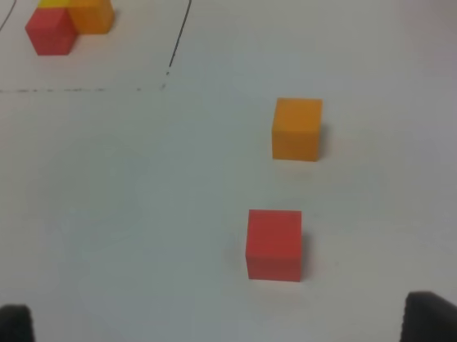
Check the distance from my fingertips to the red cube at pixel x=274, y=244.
251 mm.
